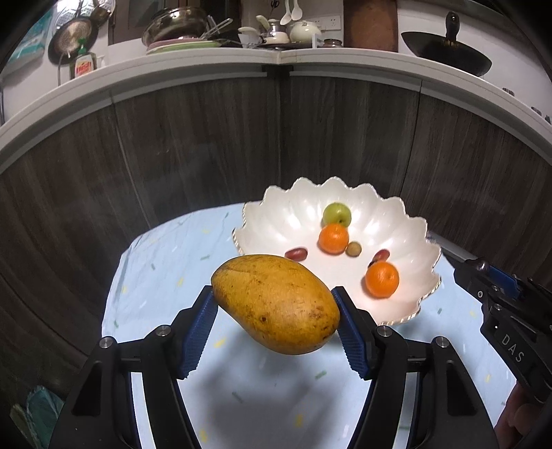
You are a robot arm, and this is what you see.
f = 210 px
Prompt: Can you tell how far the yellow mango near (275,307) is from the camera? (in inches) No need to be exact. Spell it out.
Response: three inches

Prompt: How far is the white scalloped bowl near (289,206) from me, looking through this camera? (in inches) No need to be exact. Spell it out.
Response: fourteen inches

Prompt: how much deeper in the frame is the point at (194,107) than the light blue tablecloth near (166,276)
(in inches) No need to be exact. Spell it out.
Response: three inches

